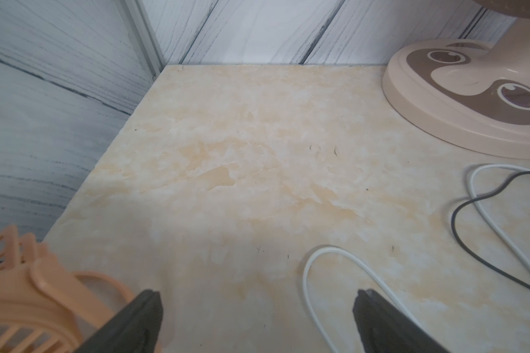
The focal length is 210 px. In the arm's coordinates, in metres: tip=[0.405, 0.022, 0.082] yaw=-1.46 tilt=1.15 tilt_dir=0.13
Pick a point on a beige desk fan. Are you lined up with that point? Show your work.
Beige desk fan: at (467, 89)
Going straight down, the gripper lands at: (252, 310)
Gap right in the image ≈ 0.249 m
Gap up in the image ≈ 0.194 m
Image right, in the arm's axes = (cos(yaw), sin(yaw)) = (cos(-1.46), sin(-1.46)) = (0.111, -0.994)
Image up, in the arm's axes = (-sin(yaw), cos(yaw)) = (0.994, 0.111)
Move = gap right × image right + gap up × image up = 0.249 × (0.111, -0.994) + 0.194 × (0.994, 0.111) = (0.220, -0.226) m
Goal = tip + move = (0.405, 0.022) + (0.220, -0.226) = (0.625, -0.204) m
Length of the move = √(0.220² + (-0.226)²) = 0.315 m
Lined up (within 0.02 m)? 0.315 ≥ 0.02, so no
